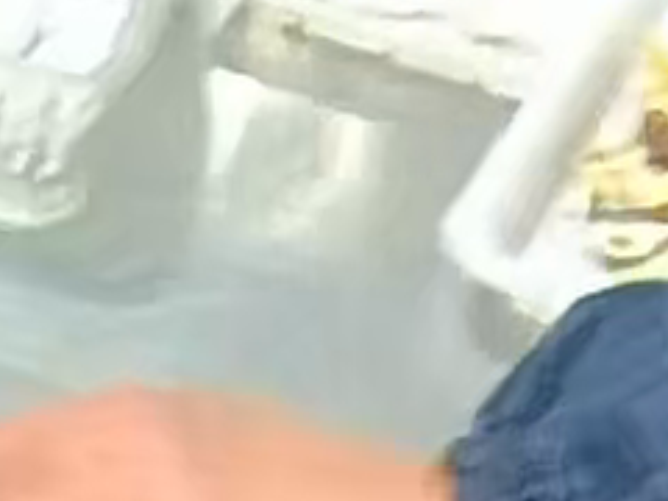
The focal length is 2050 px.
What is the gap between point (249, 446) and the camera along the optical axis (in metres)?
0.431

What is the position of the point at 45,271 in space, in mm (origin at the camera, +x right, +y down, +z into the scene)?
(-85, 6, 602)

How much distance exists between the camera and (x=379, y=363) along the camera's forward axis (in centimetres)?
62.2

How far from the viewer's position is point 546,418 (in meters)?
0.433

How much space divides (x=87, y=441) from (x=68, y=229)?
0.619 feet

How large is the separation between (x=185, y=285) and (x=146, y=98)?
4.44 inches

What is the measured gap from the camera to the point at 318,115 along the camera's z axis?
2.371ft

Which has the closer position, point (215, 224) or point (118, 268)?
point (118, 268)

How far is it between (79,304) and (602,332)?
201 mm

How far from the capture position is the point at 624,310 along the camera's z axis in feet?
1.497

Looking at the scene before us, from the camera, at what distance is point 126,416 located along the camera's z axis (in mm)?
432

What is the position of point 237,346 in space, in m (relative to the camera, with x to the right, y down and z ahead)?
(-0.029, 0.029, 0.613)

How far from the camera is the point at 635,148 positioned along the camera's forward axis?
693 mm

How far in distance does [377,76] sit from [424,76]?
0.65 inches

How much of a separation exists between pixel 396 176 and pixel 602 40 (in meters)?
0.089

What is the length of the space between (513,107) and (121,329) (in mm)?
179

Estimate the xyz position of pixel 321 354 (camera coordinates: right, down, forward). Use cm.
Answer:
(-0.4, 3.1, 62.0)

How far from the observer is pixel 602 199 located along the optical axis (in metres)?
0.669

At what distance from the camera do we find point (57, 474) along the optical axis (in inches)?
16.66
